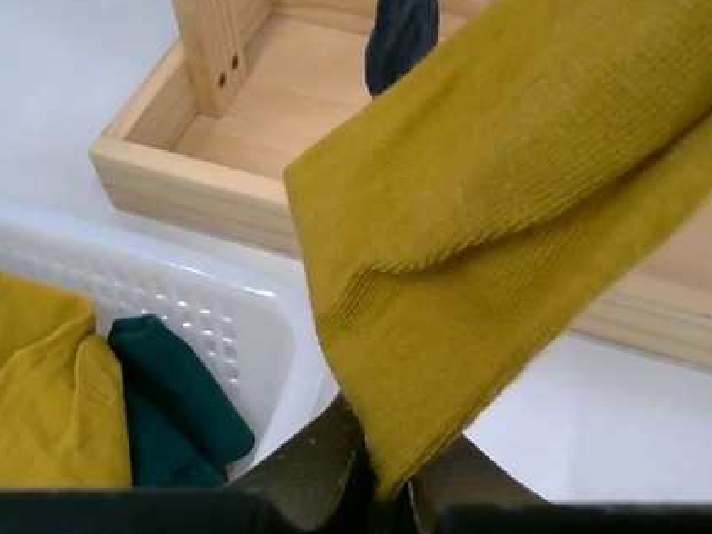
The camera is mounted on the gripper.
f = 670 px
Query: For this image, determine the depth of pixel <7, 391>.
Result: The camera is 277 millimeters from pixel <7, 391>.
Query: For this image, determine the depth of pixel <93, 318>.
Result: The camera is 301 millimeters from pixel <93, 318>.
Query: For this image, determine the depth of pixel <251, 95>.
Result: The camera is 492 millimeters from pixel <251, 95>.
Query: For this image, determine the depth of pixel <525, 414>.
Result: The camera is 349 millimeters from pixel <525, 414>.
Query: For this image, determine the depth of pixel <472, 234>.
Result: The camera is 78 millimeters from pixel <472, 234>.
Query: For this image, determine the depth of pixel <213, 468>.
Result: The camera is 299 millimeters from pixel <213, 468>.
